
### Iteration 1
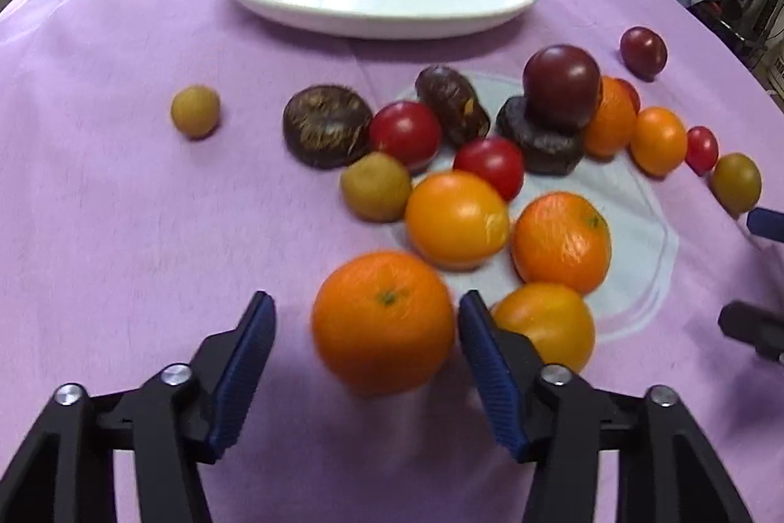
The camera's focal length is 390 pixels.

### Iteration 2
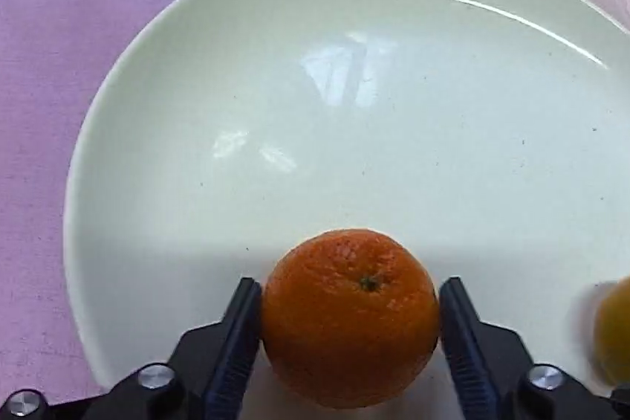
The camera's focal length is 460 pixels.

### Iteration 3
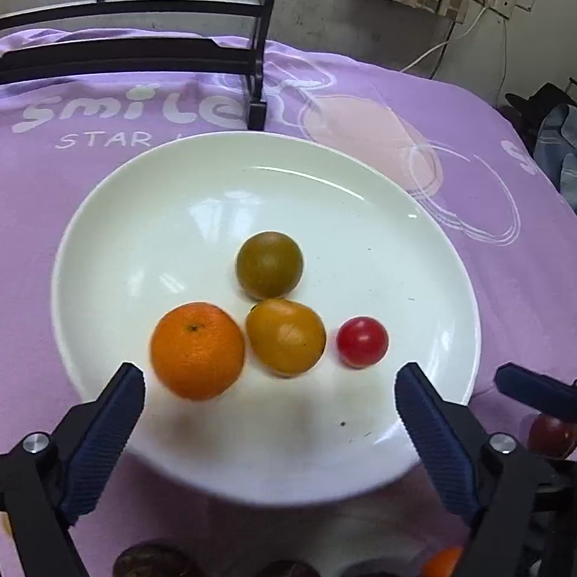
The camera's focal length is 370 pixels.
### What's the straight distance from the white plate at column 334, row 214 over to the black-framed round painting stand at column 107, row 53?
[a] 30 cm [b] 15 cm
[a] 30 cm

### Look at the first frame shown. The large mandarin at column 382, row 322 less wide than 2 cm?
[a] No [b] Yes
[a] No

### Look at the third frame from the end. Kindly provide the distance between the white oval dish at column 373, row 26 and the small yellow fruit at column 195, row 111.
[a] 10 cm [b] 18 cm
[a] 10 cm

